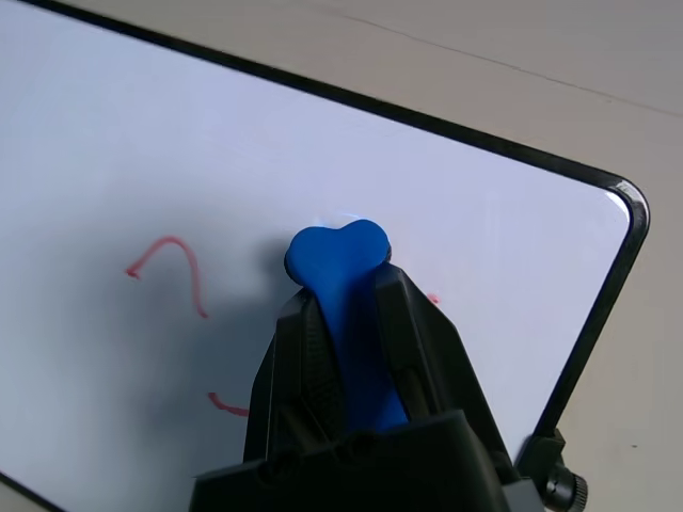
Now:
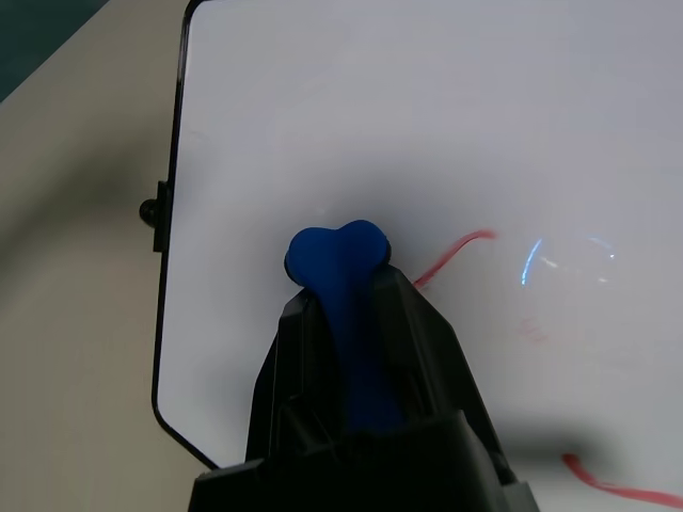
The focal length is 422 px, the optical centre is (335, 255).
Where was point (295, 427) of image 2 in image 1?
on the gripper
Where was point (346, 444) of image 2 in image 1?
on the gripper
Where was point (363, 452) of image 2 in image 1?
on the gripper
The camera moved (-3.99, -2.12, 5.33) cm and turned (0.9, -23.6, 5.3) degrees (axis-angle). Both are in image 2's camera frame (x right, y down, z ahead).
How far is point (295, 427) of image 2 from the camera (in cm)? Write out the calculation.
Same point in image 1: it moves with the camera, so can't triangulate
Estimated depth ≈ 8.3 cm
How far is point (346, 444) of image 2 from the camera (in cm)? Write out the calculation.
Same point in image 1: it moves with the camera, so can't triangulate
Estimated depth ≈ 6.9 cm
